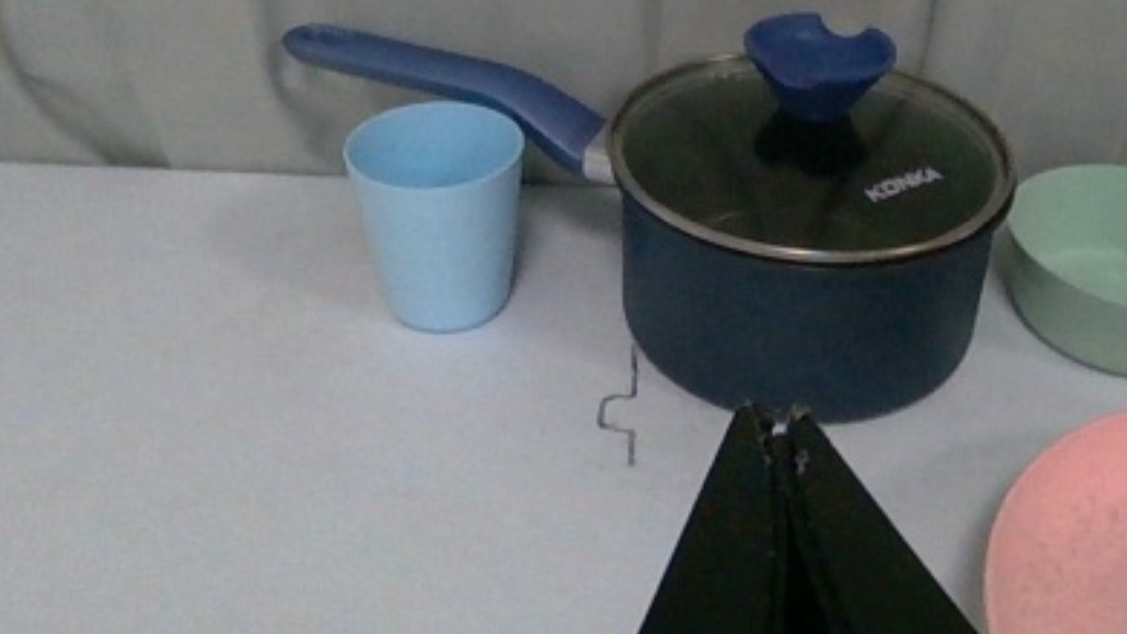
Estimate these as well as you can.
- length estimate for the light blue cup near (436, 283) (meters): 0.103
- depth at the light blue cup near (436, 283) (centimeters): 50.1
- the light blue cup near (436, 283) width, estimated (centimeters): 6.3
